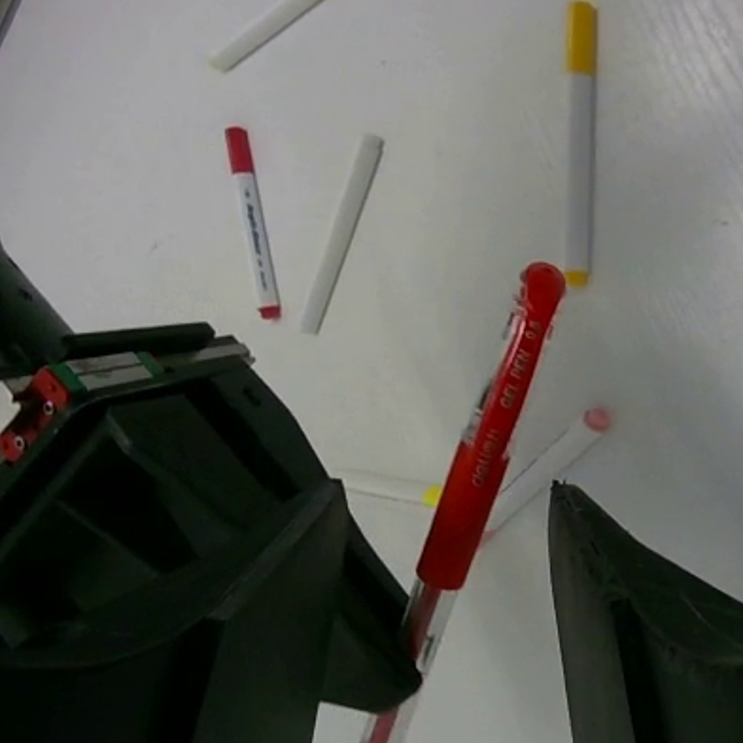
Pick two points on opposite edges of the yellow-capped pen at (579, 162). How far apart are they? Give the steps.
Actual span ≈ 12.2 cm
Opposite edges: (579, 286), (581, 2)
Span in pixels = √((581 - 579)² + (286 - 2)²) = 284 px
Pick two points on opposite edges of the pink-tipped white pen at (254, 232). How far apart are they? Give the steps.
Actual span ≈ 12.2 cm
Opposite edges: (235, 128), (271, 319)
Span in pixels = √((271 - 235)² + (319 - 128)²) = 194 px
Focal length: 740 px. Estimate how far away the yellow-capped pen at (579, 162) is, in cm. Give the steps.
Depth = focal length × actual span / span in pixels = 740 × 12.2 / 284 = 31.8 cm
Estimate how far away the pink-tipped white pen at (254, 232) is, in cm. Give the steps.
Depth = focal length × actual span / span in pixels = 740 × 12.2 / 194 = 46.5 cm
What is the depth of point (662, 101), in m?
0.310
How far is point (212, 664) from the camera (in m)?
0.076
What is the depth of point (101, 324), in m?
0.603
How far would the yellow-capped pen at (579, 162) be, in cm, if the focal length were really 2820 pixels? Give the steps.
Depth = focal length × actual span / span in pixels = 2820 × 12.2 / 284 = 121.1 cm
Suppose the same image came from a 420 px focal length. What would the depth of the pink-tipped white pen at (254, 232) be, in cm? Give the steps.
Depth = focal length × actual span / span in pixels = 420 × 12.2 / 194 = 26.4 cm
